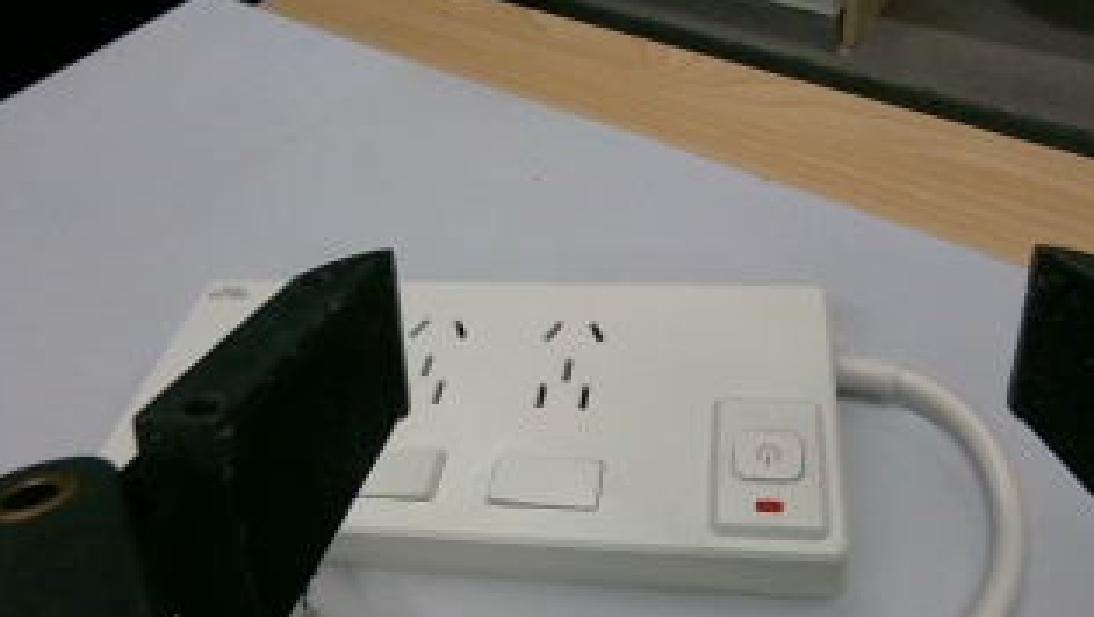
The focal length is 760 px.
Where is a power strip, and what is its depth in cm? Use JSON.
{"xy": [611, 454], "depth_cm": 20.2}
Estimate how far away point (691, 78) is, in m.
0.403
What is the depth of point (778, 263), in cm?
27.6
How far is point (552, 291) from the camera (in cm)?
24.6
